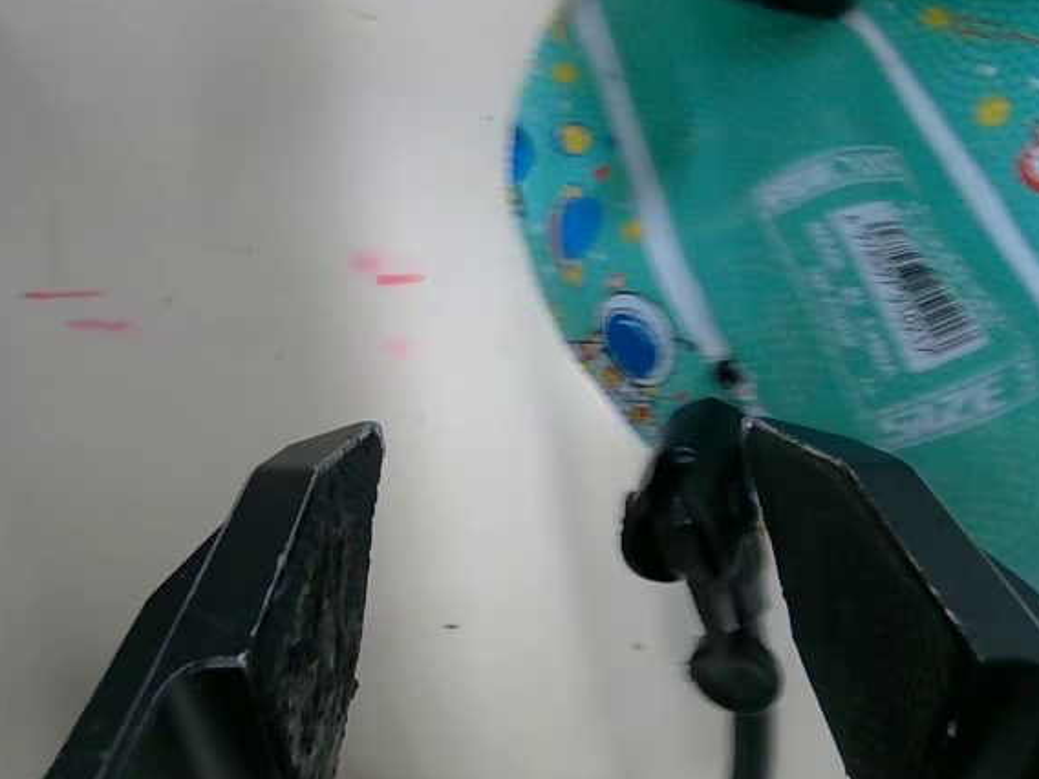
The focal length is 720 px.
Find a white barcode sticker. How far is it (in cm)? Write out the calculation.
Pixel: (935, 330)
Endpoints: (869, 204), (951, 359)
Apparent size = √((951 − 869)² + (359 − 204)²) = 175 px
True size ≈ 3.3 cm
Depth = focal length × true size / apparent size = 720 × 3.3 / 175 = 13.6 cm
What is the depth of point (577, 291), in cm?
18.2
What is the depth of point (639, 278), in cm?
17.0
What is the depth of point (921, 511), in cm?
6.8
